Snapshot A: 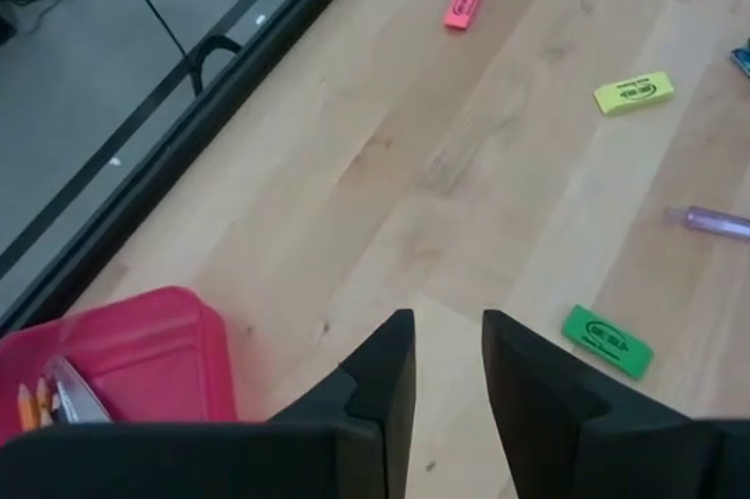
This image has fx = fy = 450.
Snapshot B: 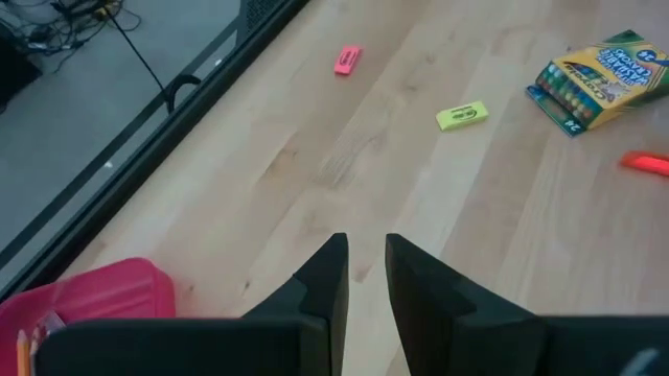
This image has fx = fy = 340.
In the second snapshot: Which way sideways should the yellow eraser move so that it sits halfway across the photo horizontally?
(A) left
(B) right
(A)
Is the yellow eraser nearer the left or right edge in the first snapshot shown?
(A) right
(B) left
(A)
